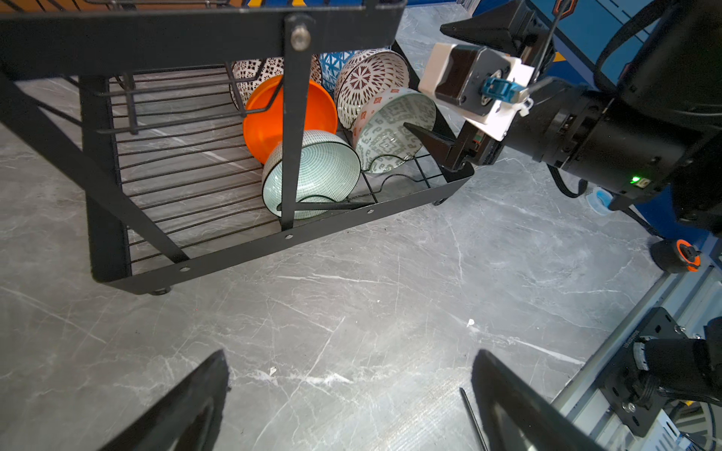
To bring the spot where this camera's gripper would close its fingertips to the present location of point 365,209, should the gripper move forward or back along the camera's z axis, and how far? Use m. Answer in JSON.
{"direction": "forward", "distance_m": 0.203}

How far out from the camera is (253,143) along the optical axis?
0.980ft

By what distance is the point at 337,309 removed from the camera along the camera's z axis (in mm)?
300

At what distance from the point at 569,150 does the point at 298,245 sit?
0.280 meters

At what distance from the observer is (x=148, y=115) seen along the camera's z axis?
1.099ft

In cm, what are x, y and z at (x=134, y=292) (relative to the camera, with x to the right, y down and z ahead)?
(-20.7, 6.4, 24.1)

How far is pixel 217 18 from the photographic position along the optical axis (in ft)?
0.289

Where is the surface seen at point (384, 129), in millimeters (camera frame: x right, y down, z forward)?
(46, -118, 352)

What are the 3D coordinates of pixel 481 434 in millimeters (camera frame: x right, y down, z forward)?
(146, 225, 284)

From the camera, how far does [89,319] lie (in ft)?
0.802

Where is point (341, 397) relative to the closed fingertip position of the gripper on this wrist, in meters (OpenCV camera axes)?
(-0.010, 0.125, 0.173)

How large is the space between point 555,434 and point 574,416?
1.271ft

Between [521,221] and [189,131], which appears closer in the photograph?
[189,131]

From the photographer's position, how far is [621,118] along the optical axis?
7.05 inches

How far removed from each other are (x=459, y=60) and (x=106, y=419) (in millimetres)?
391

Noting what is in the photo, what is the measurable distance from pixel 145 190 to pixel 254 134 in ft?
0.471

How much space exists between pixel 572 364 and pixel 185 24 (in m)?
0.503

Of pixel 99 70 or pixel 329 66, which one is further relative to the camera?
pixel 329 66

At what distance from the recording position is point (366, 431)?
10.28 inches

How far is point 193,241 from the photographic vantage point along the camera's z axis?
291 mm

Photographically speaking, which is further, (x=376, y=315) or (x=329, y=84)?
(x=329, y=84)

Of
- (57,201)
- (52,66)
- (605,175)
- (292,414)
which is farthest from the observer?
(57,201)

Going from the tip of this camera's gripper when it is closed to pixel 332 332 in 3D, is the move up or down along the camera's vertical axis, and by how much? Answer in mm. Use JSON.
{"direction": "down", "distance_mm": 69}

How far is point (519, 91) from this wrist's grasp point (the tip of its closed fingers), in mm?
196

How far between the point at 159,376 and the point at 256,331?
0.297 ft

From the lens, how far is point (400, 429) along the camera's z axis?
26.9 cm

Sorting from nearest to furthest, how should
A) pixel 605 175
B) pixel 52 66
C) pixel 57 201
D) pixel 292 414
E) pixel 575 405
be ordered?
pixel 52 66
pixel 605 175
pixel 292 414
pixel 57 201
pixel 575 405
